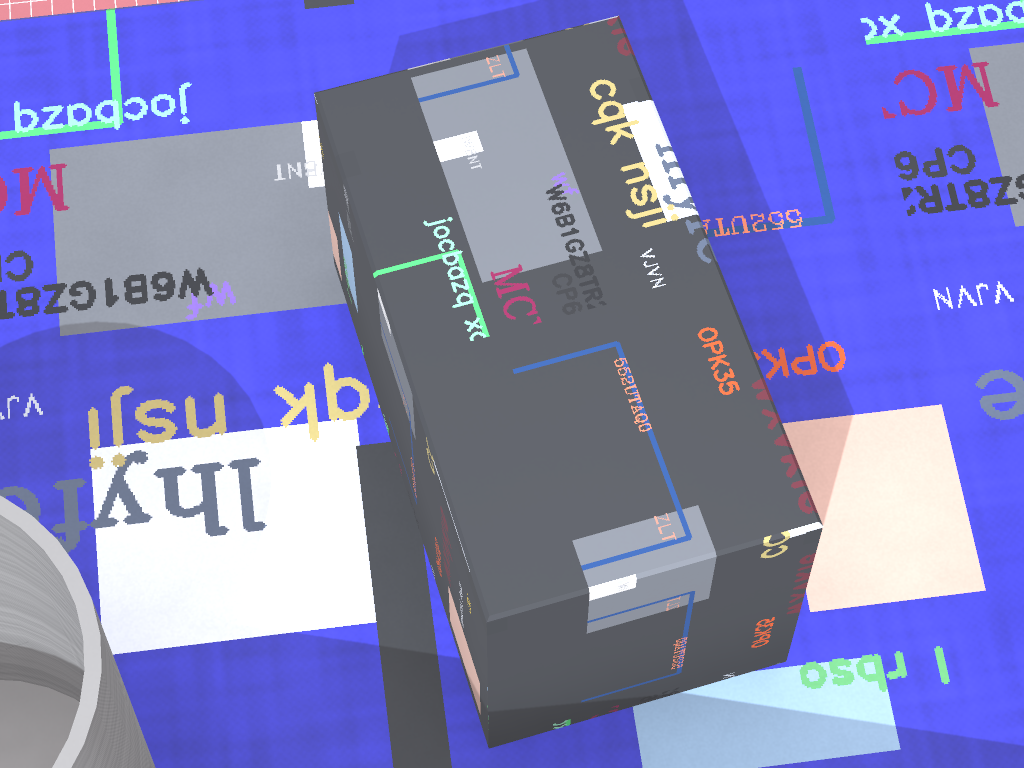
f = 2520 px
How far off is the box at (563, 380) from whoever took this picture?
Answer:
49.4 centimeters
Report the depth value at the surface at (979, 471).
Answer:
56.6 centimeters
distance camera the surface at (688, 646)
Answer:
51.6 centimeters
Estimate the true distance between the surface at (688, 646) and the box at (563, 380).
Answer:
6.5 centimeters
